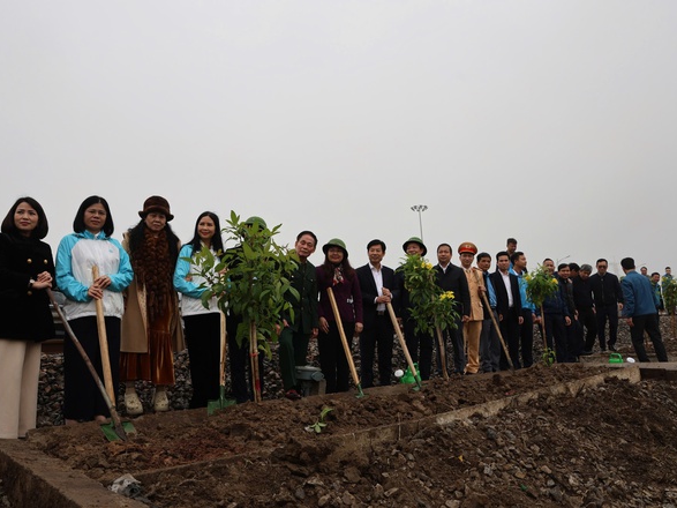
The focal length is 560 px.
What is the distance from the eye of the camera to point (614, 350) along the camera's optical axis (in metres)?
12.2

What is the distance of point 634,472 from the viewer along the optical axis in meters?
3.99

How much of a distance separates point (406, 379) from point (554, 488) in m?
2.93

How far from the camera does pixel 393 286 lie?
23.7 ft

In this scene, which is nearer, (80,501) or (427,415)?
(80,501)

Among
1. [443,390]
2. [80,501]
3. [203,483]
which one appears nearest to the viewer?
[80,501]

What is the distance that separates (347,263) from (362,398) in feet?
6.19

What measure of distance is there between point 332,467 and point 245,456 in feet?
1.64

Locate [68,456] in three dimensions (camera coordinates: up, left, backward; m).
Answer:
(-1.15, 1.54, -3.17)

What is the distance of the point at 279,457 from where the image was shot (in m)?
3.01

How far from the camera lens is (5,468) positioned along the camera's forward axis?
3.04m

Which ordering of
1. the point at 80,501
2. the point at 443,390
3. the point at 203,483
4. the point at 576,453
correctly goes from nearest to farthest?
the point at 80,501, the point at 203,483, the point at 576,453, the point at 443,390

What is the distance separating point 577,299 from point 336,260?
6.70 m

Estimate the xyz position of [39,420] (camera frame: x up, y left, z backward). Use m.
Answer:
(-1.44, 2.58, -4.80)

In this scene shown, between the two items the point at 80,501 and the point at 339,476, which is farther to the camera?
the point at 339,476

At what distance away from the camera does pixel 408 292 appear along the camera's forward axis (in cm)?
732

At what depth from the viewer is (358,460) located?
120 inches

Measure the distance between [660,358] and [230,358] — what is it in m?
7.30

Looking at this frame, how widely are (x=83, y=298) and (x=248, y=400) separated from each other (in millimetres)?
1715

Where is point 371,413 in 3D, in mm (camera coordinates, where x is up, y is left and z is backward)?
(-1243, -260, -4355)

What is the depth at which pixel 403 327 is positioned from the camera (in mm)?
7455

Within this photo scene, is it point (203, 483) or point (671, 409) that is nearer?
point (203, 483)

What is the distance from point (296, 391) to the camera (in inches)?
209
